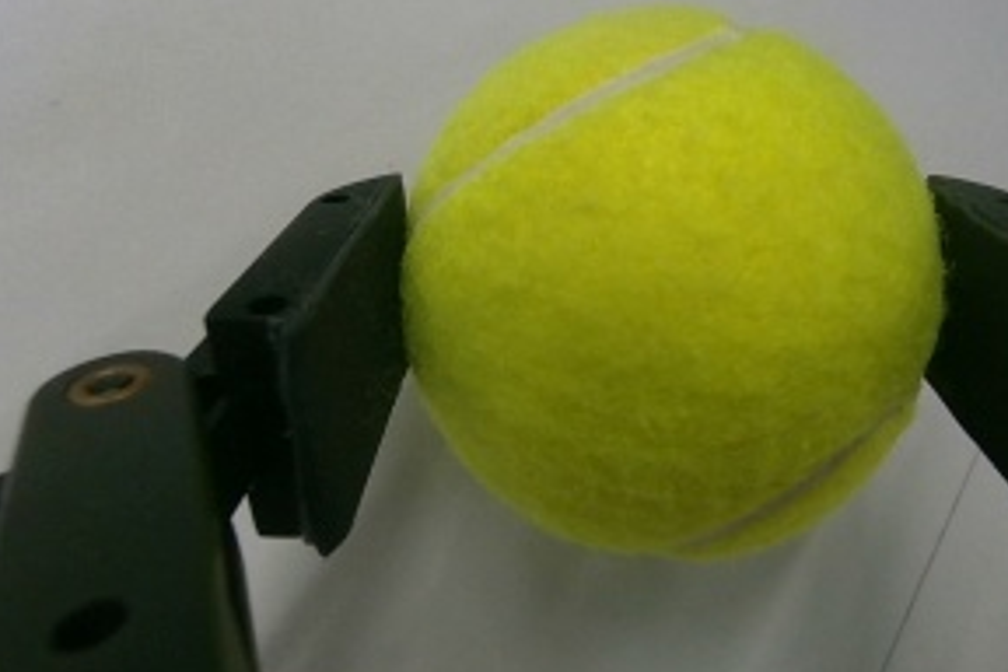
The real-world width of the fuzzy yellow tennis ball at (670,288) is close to 2.5 in.
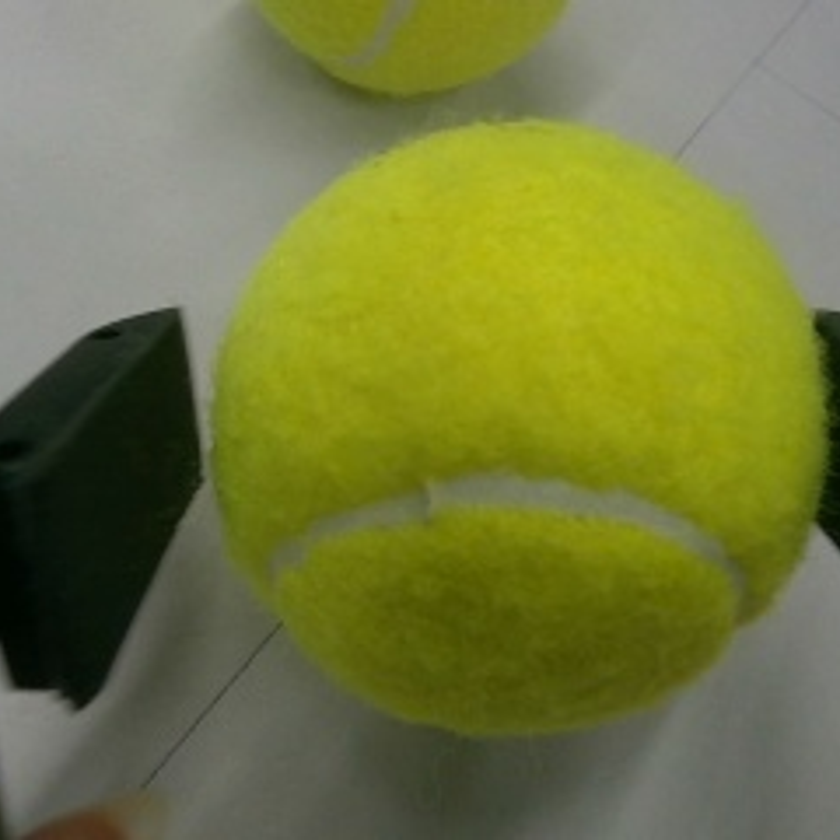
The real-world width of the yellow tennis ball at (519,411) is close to 2.0 in.
